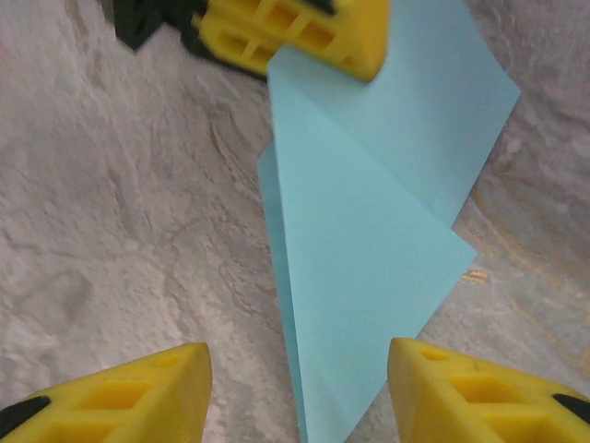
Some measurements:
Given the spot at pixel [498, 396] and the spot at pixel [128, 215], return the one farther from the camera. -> spot at pixel [128, 215]
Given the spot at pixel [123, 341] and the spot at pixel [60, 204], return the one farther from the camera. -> spot at pixel [60, 204]
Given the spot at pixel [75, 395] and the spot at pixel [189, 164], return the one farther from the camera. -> spot at pixel [189, 164]
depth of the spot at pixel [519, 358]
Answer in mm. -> 138
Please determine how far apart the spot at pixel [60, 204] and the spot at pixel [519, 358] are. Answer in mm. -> 225
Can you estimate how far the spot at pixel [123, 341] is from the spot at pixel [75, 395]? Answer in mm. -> 99
